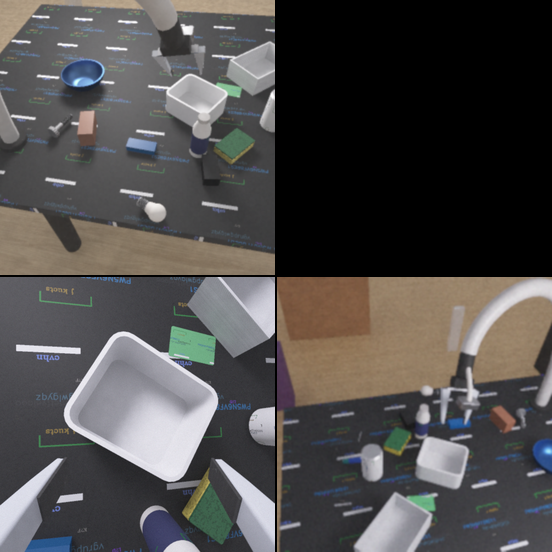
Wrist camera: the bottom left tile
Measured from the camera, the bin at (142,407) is 0.274 m away.
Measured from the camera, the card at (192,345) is 0.304 m away.
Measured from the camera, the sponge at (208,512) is 0.255 m away.
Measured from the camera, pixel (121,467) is 0.262 m away.
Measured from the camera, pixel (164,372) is 0.240 m away.
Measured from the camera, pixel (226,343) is 0.309 m away.
